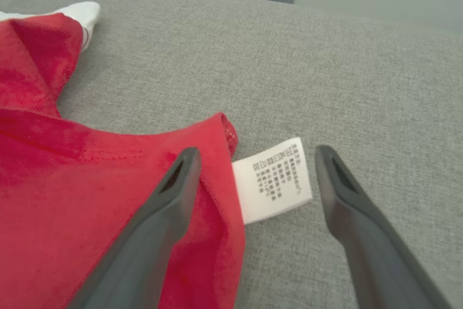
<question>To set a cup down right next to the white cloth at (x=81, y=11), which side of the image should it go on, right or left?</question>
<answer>Left.</answer>
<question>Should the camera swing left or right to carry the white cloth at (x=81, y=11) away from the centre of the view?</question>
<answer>Right.</answer>
